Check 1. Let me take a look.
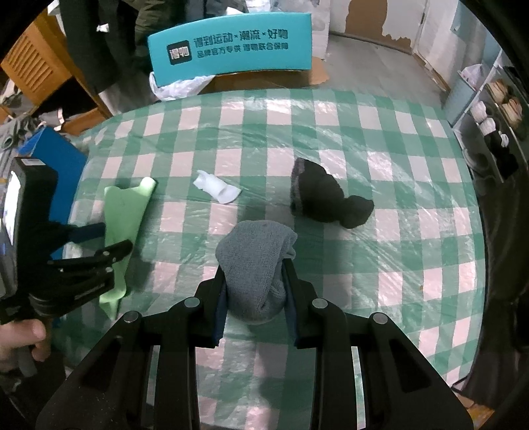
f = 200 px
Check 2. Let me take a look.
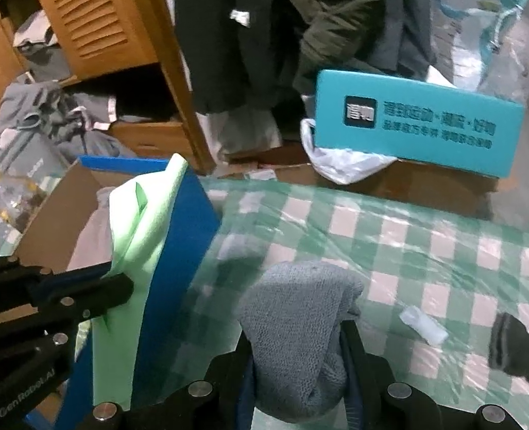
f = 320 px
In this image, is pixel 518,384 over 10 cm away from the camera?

yes

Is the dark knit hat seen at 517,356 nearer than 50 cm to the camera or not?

yes

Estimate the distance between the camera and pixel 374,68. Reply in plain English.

The depth is 47.8 cm.

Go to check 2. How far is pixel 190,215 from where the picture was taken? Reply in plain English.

That's 34.7 cm.

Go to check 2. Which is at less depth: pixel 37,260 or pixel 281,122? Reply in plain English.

The closer one is pixel 37,260.

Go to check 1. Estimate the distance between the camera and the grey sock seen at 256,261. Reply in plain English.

Looks like 9.6 cm.

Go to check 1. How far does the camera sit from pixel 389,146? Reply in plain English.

20.5 cm from the camera.

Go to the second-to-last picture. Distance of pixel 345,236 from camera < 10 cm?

no

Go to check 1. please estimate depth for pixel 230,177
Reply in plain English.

Looks like 22.6 cm.

